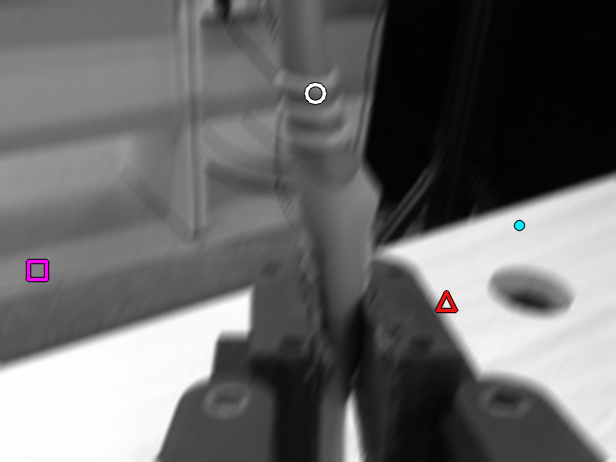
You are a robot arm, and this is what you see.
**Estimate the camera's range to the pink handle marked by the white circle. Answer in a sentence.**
The pink handle marked by the white circle has a depth from the camera of 7.9 centimetres.

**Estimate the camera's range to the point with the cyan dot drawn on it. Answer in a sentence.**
The point with the cyan dot drawn on it is at a depth of 45.9 centimetres.

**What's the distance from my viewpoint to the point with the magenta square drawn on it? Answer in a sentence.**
The point with the magenta square drawn on it is at a depth of 153.7 centimetres.

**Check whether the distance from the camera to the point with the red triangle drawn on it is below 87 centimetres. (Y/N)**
Y

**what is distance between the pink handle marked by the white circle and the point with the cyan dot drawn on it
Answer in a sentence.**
A straight line from the pink handle marked by the white circle to the point with the cyan dot drawn on it would be 41.1 centimetres long.

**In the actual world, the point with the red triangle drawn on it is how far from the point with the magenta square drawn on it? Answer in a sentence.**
The vector from the point with the red triangle drawn on it to the point with the magenta square drawn on it has a length of 140.9 centimetres.

